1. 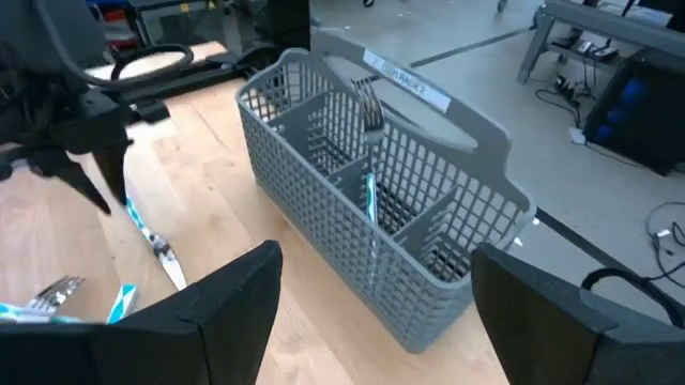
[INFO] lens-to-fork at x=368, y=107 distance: 33.2 cm
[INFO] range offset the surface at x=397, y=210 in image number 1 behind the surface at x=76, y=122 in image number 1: 9.2 cm
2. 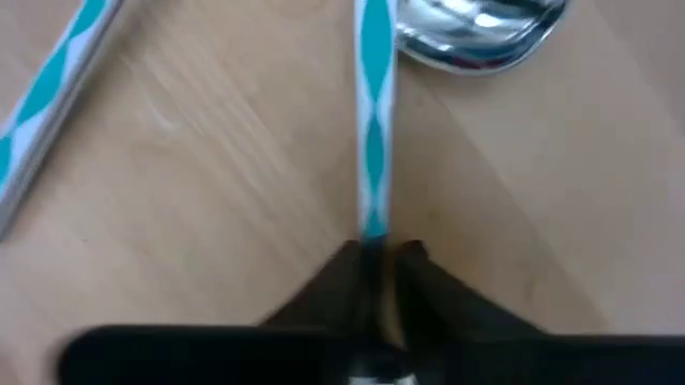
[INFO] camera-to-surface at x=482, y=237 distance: 9.3 cm
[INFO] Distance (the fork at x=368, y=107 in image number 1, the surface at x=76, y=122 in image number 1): 25.4 cm
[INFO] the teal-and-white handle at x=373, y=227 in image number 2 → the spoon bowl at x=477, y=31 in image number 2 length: 5.4 cm
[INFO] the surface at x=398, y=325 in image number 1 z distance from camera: 31.3 cm
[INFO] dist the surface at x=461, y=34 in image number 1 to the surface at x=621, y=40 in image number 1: 135.5 cm
